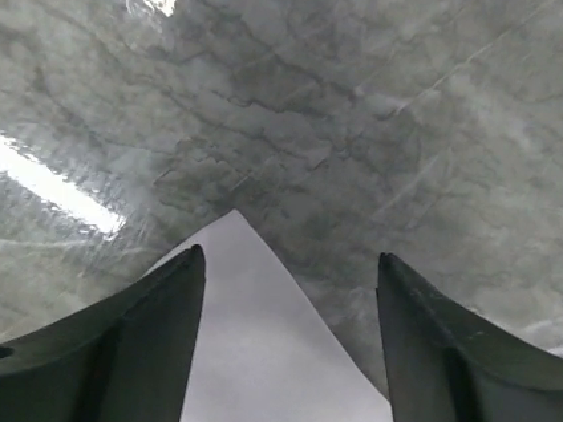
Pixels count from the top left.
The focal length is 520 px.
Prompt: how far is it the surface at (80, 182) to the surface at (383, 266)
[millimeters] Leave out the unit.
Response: 92

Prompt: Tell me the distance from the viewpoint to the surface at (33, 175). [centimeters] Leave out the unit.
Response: 15.5

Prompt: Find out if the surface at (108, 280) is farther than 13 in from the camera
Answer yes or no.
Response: no

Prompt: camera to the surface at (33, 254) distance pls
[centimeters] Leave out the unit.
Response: 16.3

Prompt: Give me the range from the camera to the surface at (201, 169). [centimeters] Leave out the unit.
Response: 15.9

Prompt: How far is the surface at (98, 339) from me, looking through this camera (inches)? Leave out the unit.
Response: 3.3

